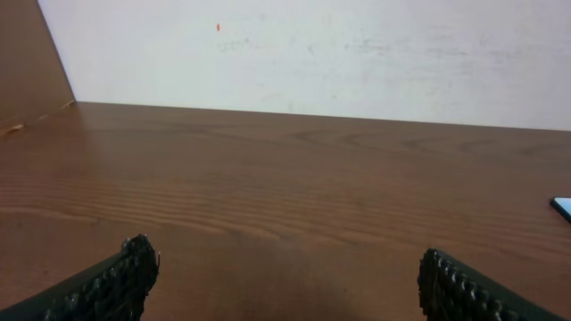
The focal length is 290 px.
The phone closer than 20 cm to the fingertips? no
